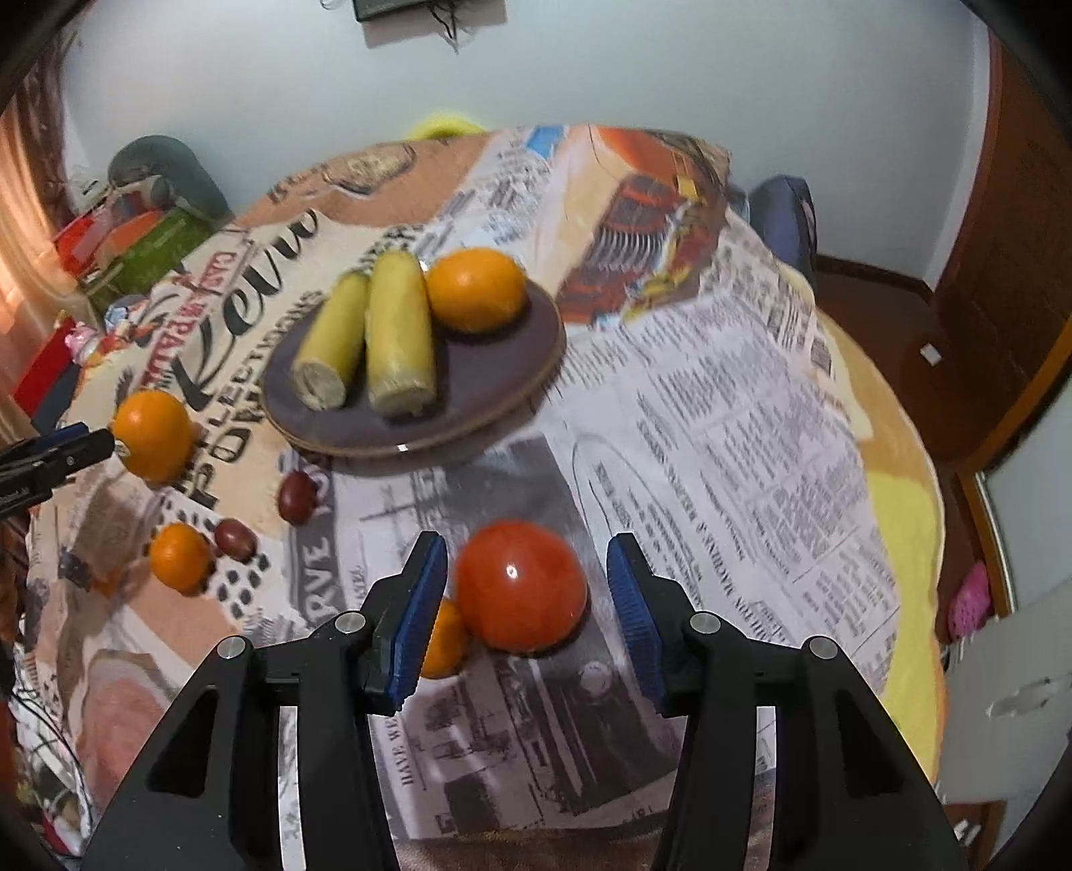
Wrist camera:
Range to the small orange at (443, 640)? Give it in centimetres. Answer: That's 13.3 centimetres.
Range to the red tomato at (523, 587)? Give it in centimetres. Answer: That's 12.7 centimetres.
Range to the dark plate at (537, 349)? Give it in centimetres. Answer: That's 22.9 centimetres.
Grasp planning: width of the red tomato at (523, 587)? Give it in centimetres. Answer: roughly 4.6 centimetres
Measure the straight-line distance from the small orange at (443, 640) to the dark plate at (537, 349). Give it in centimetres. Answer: Best guess: 16.0 centimetres.
